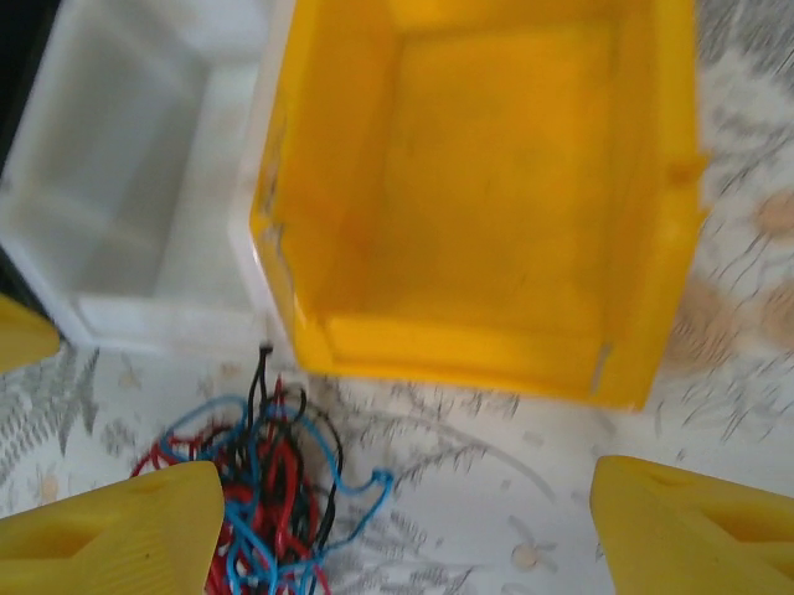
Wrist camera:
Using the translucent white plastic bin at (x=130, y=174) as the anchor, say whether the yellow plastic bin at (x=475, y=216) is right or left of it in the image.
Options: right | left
right

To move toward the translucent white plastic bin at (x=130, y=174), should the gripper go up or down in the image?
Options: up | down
up

